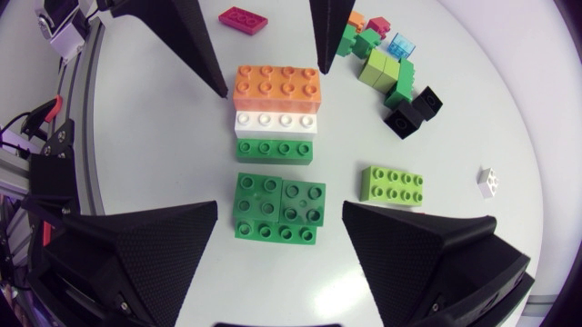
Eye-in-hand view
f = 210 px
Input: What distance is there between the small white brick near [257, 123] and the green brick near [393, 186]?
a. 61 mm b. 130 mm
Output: b
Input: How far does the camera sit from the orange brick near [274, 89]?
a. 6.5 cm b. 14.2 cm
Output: b
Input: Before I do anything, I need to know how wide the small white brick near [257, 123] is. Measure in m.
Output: 0.021 m.
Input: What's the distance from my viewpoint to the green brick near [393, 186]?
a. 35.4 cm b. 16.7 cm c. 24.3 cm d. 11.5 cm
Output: b
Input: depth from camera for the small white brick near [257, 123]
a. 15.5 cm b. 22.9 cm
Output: a
